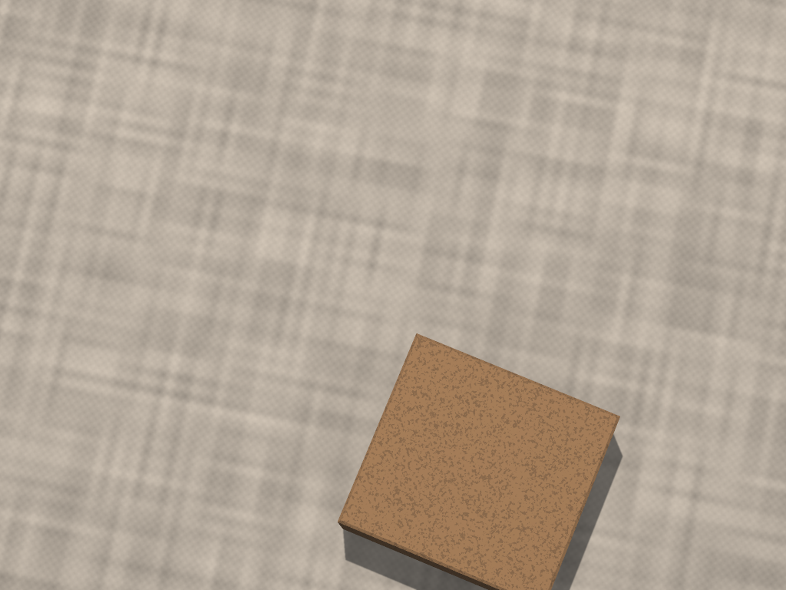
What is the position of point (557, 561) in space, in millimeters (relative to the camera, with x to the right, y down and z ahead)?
(46, 74, 572)

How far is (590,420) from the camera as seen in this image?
579 millimetres

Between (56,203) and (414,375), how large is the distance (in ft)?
0.42

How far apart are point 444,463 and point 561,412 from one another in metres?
0.04

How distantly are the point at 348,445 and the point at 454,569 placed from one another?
59 mm

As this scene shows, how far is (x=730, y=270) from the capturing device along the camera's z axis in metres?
0.62

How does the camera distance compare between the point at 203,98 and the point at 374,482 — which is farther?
the point at 203,98

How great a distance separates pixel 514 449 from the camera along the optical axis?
0.58 metres

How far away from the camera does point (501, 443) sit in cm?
57.8

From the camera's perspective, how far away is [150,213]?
0.63 metres

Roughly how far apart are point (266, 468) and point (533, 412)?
85 millimetres

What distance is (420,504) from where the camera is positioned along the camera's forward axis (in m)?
0.58

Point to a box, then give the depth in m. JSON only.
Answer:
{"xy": [477, 470], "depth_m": 0.577}

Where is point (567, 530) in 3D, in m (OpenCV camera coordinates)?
(0.049, 0.066, 0.573)

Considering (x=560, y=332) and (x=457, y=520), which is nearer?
(x=457, y=520)

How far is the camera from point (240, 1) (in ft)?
2.09

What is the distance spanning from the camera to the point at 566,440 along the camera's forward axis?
57.8 cm
